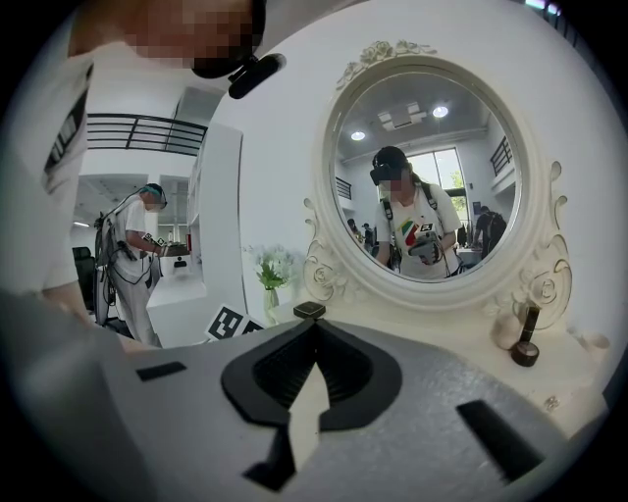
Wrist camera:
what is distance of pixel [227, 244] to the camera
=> approx. 33.4 inches
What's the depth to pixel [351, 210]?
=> approx. 14.5 inches
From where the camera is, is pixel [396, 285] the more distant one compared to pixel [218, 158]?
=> no
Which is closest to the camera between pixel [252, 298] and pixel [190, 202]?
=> pixel [252, 298]
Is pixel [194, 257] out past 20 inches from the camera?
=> yes
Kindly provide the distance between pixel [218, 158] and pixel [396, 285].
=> approx. 45.8 inches
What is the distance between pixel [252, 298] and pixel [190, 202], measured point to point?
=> approx. 44.2 inches
